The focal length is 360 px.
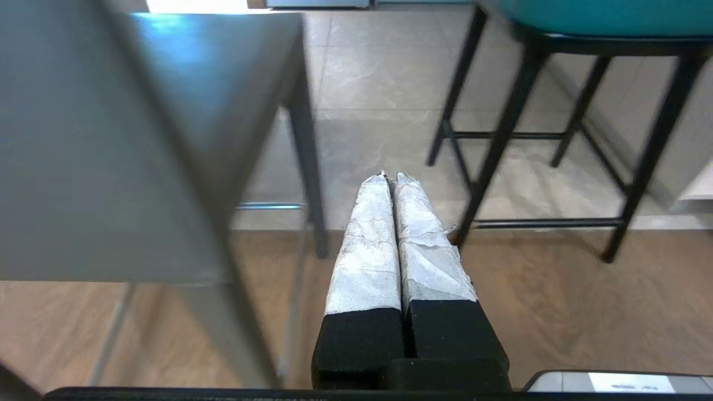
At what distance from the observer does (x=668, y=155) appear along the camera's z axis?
2.980ft

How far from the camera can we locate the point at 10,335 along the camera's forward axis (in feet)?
2.476

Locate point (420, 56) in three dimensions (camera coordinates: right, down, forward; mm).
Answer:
(293, -684, 1660)

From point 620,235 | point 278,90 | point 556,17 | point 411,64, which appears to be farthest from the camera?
point 411,64

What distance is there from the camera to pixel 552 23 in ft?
1.609

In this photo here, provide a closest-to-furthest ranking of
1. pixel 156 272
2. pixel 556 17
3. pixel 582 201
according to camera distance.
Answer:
pixel 156 272, pixel 556 17, pixel 582 201

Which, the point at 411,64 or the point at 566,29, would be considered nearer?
the point at 566,29

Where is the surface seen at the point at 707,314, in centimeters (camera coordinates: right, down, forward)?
(76.5, 24.1, 77.7)

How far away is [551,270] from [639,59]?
0.666 metres

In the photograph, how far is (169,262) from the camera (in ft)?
0.741

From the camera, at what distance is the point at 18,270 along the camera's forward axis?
0.234 meters

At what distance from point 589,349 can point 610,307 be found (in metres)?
0.126

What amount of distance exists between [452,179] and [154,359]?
878 millimetres

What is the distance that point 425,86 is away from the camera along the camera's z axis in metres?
1.474

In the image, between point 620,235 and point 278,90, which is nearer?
point 278,90

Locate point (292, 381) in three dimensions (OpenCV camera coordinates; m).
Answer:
(-0.125, 0.346, 0.703)

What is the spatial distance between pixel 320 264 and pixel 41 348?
1.966 feet

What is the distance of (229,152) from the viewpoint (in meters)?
0.274

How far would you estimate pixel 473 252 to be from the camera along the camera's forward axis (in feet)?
2.946

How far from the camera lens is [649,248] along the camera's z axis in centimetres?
90.0

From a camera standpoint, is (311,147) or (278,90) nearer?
(278,90)

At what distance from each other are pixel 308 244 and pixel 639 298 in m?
0.778

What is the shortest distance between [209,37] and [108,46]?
12.51 inches
